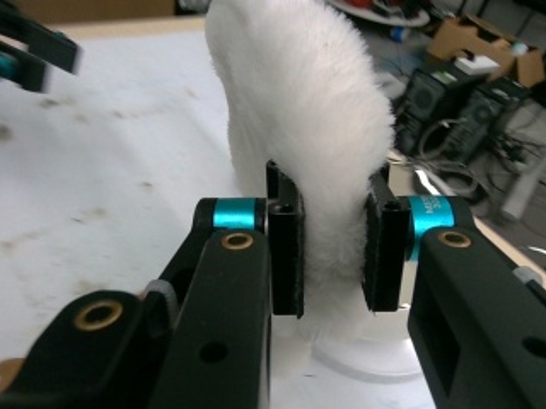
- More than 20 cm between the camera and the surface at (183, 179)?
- Yes
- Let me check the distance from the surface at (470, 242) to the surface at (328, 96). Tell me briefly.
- roughly 5.0 cm
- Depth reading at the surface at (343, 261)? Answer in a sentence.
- That's 10.1 cm.
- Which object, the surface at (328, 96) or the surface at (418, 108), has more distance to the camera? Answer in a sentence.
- The more distant is the surface at (418, 108).
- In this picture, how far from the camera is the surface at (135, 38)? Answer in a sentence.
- It's roughly 56.4 cm from the lens.
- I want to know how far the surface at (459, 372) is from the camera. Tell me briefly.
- Somewhere near 5.9 cm.
